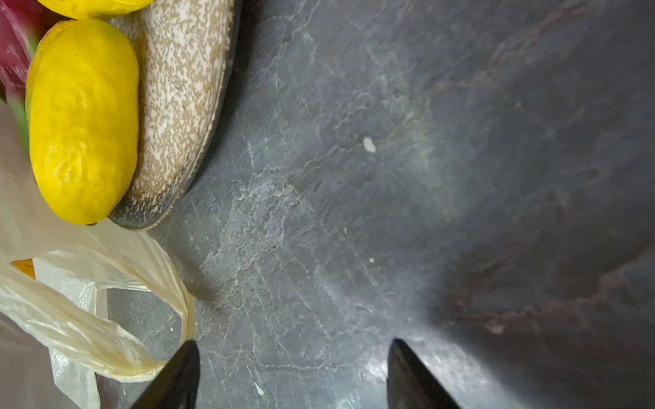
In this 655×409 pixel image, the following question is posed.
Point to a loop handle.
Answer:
[66, 322]

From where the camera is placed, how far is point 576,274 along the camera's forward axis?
3.47 inches

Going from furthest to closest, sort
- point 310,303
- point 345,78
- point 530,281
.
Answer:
1. point 310,303
2. point 345,78
3. point 530,281

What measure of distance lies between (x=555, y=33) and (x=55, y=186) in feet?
0.761

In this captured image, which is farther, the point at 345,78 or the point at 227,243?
the point at 227,243

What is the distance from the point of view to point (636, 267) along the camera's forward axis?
8.2cm

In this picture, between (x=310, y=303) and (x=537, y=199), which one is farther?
(x=310, y=303)

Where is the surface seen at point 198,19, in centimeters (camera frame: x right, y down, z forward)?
(-6.3, -8.4, 13.9)

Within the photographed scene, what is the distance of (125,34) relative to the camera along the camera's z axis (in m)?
0.183

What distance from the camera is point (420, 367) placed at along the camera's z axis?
0.302 ft

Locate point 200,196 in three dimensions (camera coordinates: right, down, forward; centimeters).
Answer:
(-7.6, -0.5, 17.7)

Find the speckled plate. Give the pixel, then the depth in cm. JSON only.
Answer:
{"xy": [181, 57], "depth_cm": 15.2}

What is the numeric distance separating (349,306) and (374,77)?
82 mm

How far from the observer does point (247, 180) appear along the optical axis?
152 millimetres

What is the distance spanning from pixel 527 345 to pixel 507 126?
57mm

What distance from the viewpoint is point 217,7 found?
129 mm

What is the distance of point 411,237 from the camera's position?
110mm

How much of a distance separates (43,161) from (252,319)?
0.146 meters

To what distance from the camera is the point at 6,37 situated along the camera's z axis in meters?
0.182
